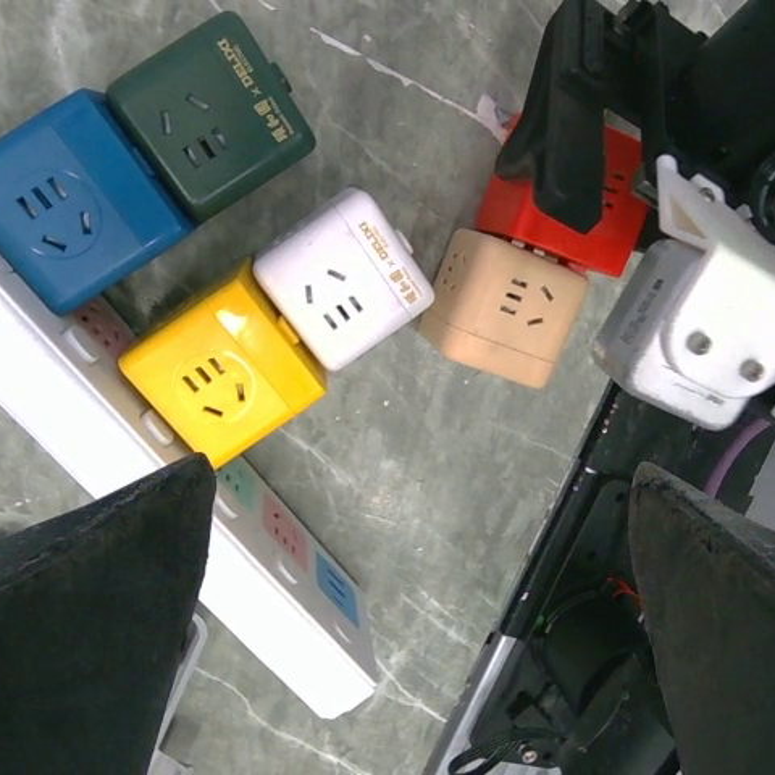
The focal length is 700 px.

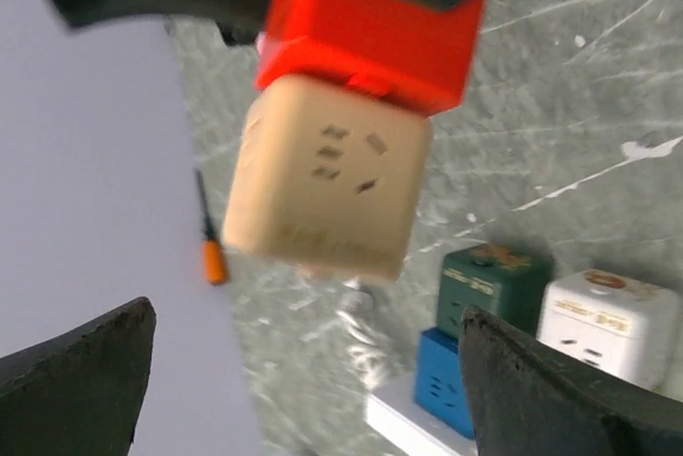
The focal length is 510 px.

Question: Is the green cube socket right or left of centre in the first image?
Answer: Left.

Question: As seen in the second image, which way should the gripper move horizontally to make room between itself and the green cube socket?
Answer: Left.

